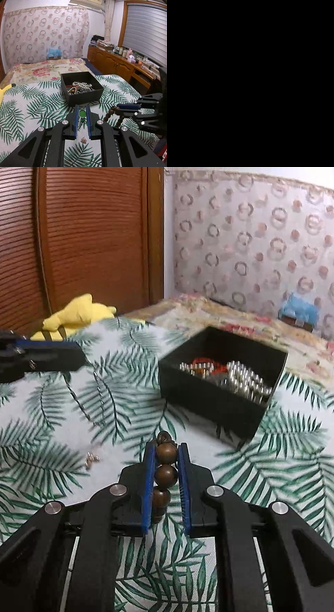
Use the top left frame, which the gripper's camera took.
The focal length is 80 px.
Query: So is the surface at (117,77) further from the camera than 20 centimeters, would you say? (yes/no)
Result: Yes
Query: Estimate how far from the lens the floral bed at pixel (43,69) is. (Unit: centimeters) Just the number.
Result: 105.8
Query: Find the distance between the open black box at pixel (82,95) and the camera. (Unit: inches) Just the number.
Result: 9.5
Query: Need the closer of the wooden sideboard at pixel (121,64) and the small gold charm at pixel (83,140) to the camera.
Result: small gold charm
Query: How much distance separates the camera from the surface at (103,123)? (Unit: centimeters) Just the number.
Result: 7.5
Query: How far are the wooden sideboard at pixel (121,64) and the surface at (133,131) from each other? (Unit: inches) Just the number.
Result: 53.9
